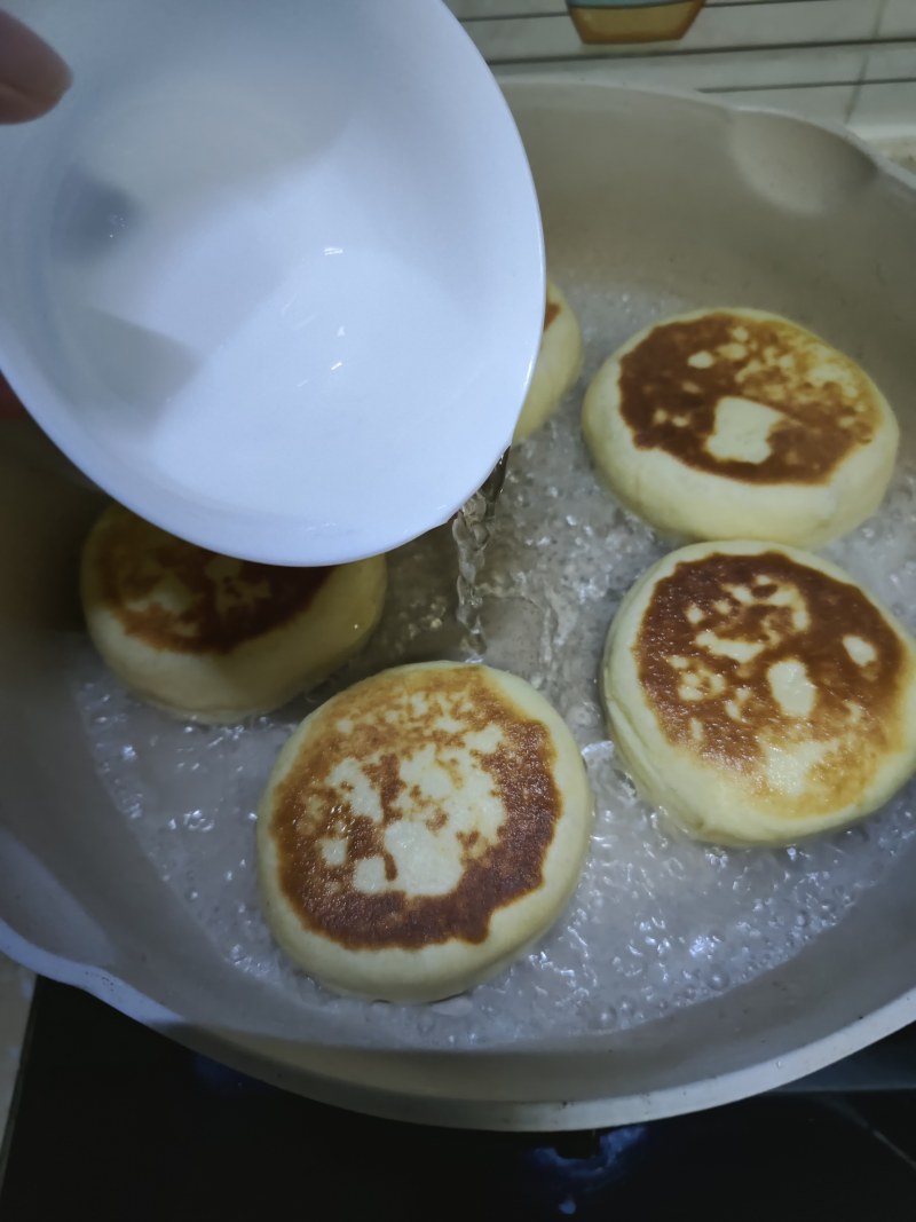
**Question:** Give me the width of the pancake @ (421, 832), please.
**Answer:** 8.3 cm.

**Question:** Estimate depth: the pancake @ (421, 832).
**Answer:** 28.9 cm.

